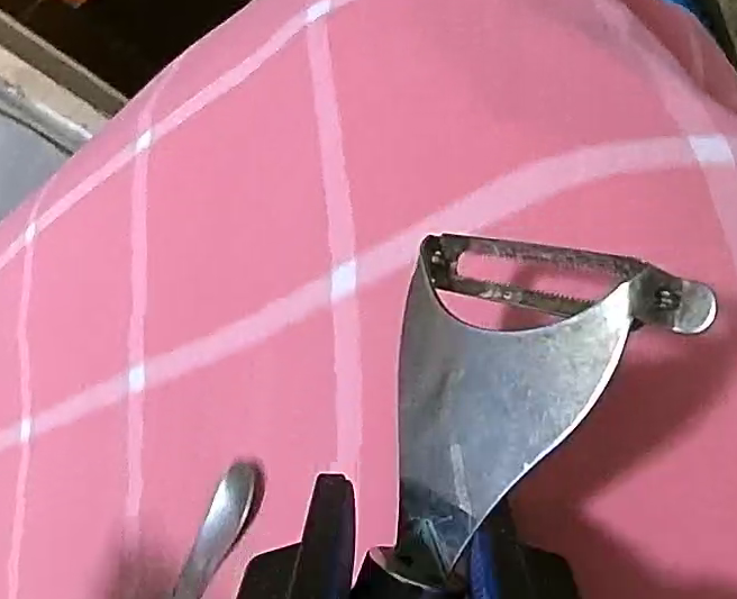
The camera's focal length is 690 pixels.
- Of the spot at [25, 489] and the spot at [382, 143], which sits deeper in the scene?
Options: the spot at [382, 143] | the spot at [25, 489]
- the spot at [25, 489]
- Between the spot at [281, 575] and the spot at [382, 143], how far is it?
Options: 96 centimetres | 22 centimetres | 11 centimetres | 46 centimetres
- 11 centimetres
- Does the spot at [680, 182] or the spot at [9, 569] sit farther from the camera?
Options: the spot at [680, 182] | the spot at [9, 569]
- the spot at [9, 569]
- the depth at the spot at [109, 569]?
Options: 28 centimetres | 19 centimetres | 65 centimetres | 43 centimetres
- 19 centimetres
- Measure the straight-line distance from the spot at [680, 182] to the spot at [6, 342].
Options: 30 centimetres | 4 centimetres | 16 centimetres | 8 centimetres
- 30 centimetres
- At what distance from the camera does the spot at [281, 575] appear?
Options: 9 centimetres | 5 centimetres
- 9 centimetres
- Give me the depth of the spot at [6, 342].
Options: 30 centimetres | 62 centimetres
- 30 centimetres
